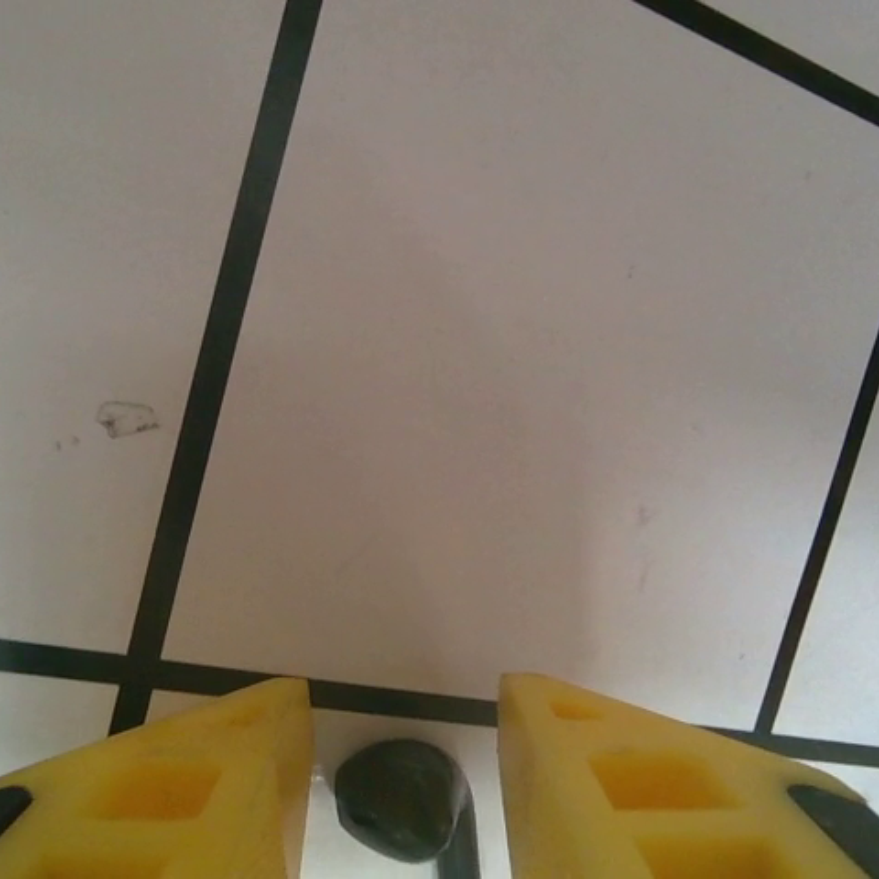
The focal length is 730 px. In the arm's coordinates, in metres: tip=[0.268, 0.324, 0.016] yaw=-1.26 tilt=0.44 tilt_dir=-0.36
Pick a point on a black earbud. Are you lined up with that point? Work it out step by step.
Black earbud: at (403, 806)
Going straight down, the gripper lands at: (394, 695)
Offset right in the picture ≈ -0.001 m
Offset up in the picture ≈ -0.012 m
Picture right, in the arm's axes = (cos(yaw), sin(yaw)) = (cos(-1.26), sin(-1.26)) = (0.306, -0.952)
Picture up, in the arm's axes = (-sin(yaw), cos(yaw)) = (0.952, 0.306)
Move = offset right × picture right + offset up × picture up = -0.001 × (0.306, -0.952) + (-0.012) × (0.952, 0.306) = (-0.012, -0.003) m
Target = tip + move = (0.268, 0.324) + (-0.012, -0.003) = (0.256, 0.321) m
Length of the move = √((-0.012)² + (-0.003)²) = 0.012 m
Lined up (within 0.02 m)? 0.012 < 0.02, so yes
